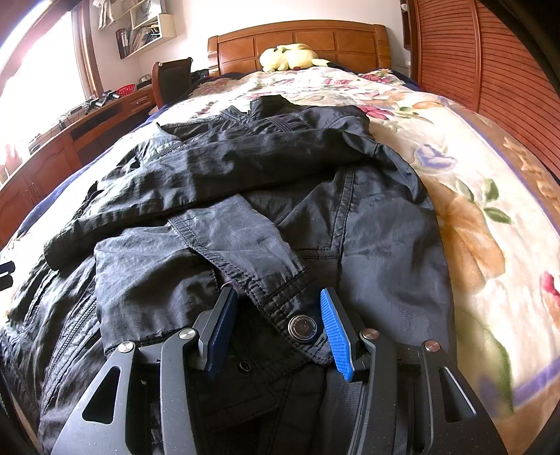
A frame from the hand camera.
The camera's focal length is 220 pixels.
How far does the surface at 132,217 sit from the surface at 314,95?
about 58.1 cm

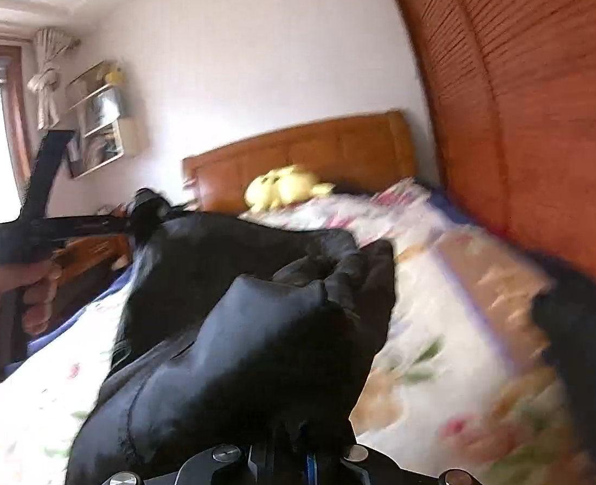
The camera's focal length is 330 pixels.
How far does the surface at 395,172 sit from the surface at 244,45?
about 122.7 cm

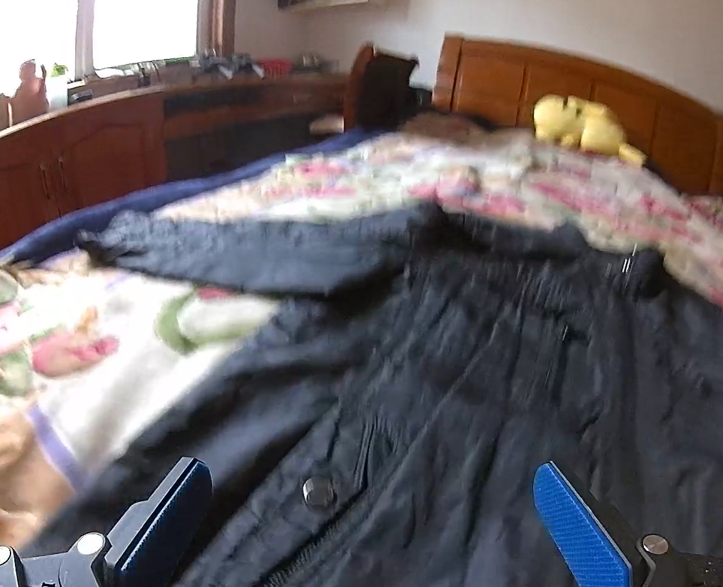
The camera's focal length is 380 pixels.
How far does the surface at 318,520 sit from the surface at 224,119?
about 141.8 cm

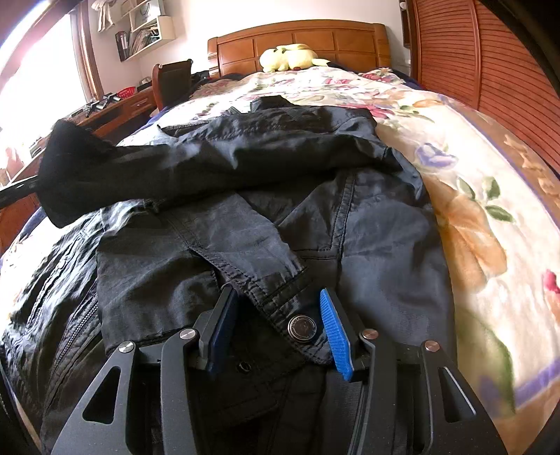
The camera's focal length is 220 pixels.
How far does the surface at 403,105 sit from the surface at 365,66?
about 118.1 cm

